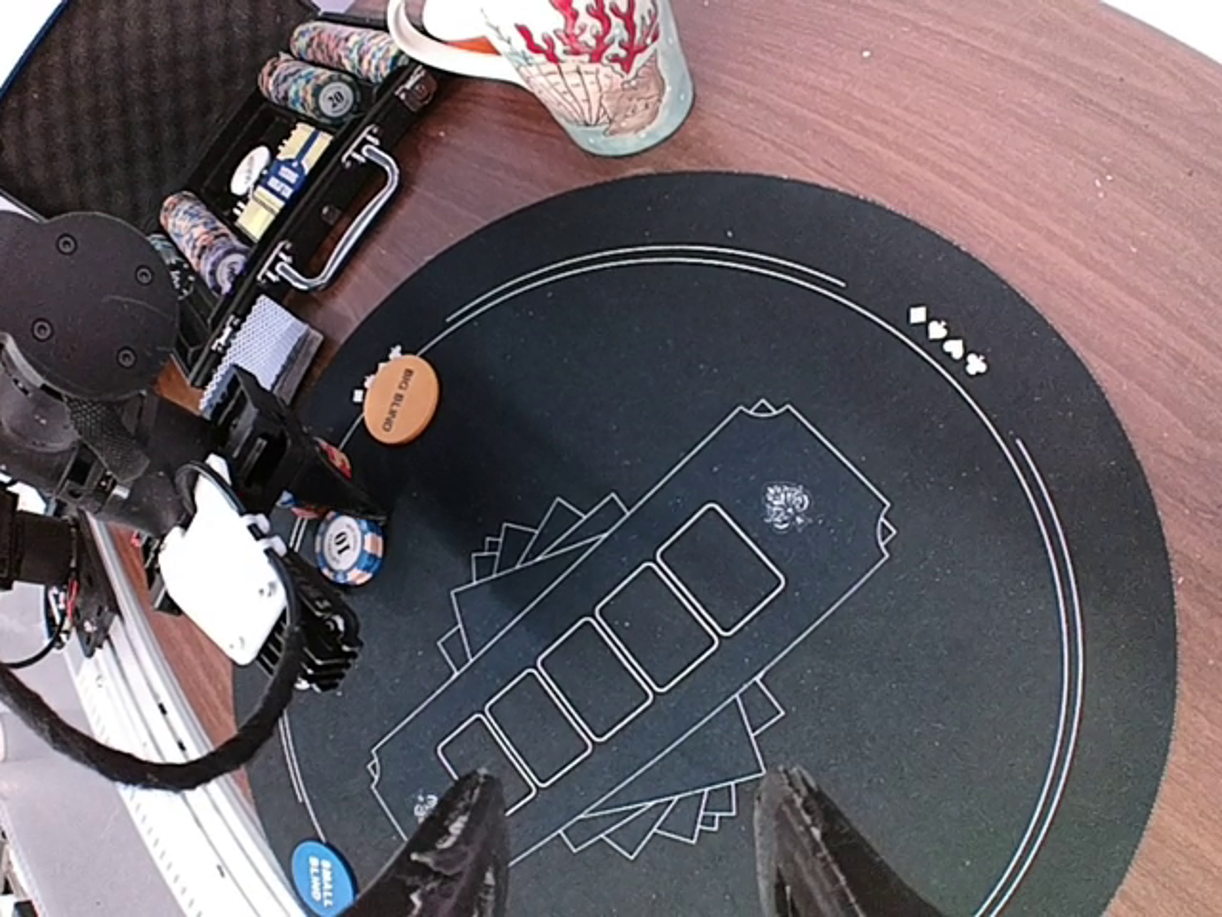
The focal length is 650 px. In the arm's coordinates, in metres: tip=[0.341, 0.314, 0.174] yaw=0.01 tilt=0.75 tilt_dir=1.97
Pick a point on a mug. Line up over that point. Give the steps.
Mug: pixel (604, 62)
Going straight down, the gripper lands at: (765, 698)
Offset right in the image ≈ -0.035 m
Offset up in the image ≈ 0.263 m
Image right, in the arm's axes = (cos(yaw), sin(yaw)) = (cos(0.01), sin(0.01)) = (1.000, 0.010)
Image up, in the arm's axes = (-sin(yaw), cos(yaw)) = (-0.010, 1.000)
Move = offset right · image right + offset up · image up = -0.035 · (1.000, 0.010) + 0.263 · (-0.010, 1.000) = (-0.038, 0.263) m
Target = tip + move = (0.341, 0.314) + (-0.038, 0.263) = (0.303, 0.577) m
Length of the move = √((-0.038)² + 0.263²) = 0.266 m
Lined up before moving (within 0.02 m)? 0.266 ≥ 0.02, so no
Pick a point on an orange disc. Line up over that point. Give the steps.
Orange disc: pixel (405, 392)
Going straight down, the gripper lands at: (765, 698)
Offset right in the image ≈ -0.174 m
Offset up in the image ≈ 0.149 m
Image right, in the arm's axes = (cos(yaw), sin(yaw)) = (cos(0.01), sin(0.01)) = (1.000, 0.010)
Image up, in the arm's axes = (-sin(yaw), cos(yaw)) = (-0.010, 1.000)
Move = offset right · image right + offset up · image up = -0.174 · (1.000, 0.010) + 0.149 · (-0.010, 1.000) = (-0.175, 0.147) m
Target = tip + move = (0.341, 0.314) + (-0.175, 0.147) = (0.166, 0.461) m
Length of the move = √((-0.175)² + 0.147²) = 0.229 m
Lined up before moving (within 0.02 m)? 0.229 ≥ 0.02, so no
